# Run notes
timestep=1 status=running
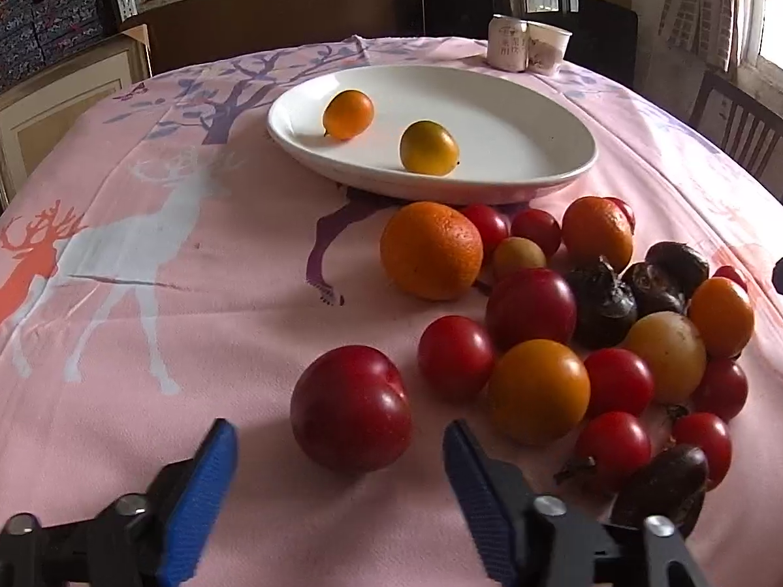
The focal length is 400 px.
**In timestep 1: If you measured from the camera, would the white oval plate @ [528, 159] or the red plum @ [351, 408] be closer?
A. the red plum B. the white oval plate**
A

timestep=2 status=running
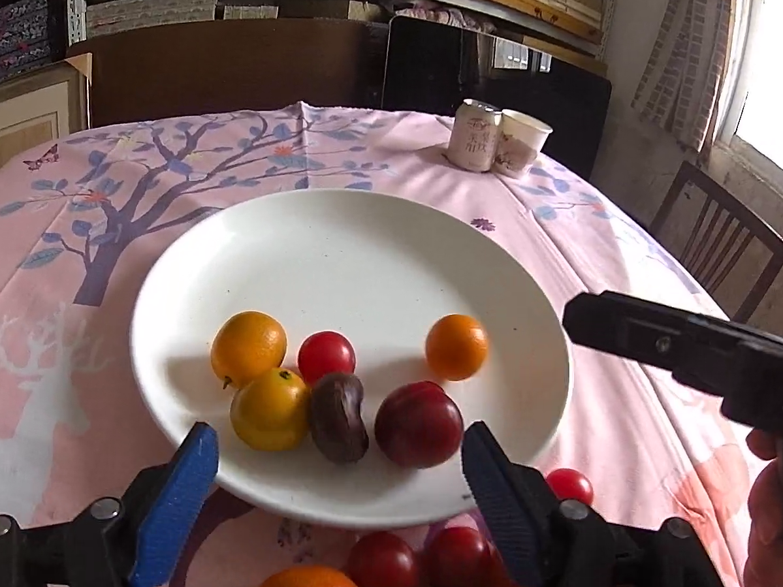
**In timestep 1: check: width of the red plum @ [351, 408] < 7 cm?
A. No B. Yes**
B

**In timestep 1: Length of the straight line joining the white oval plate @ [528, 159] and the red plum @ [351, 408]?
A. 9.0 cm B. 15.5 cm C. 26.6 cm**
C

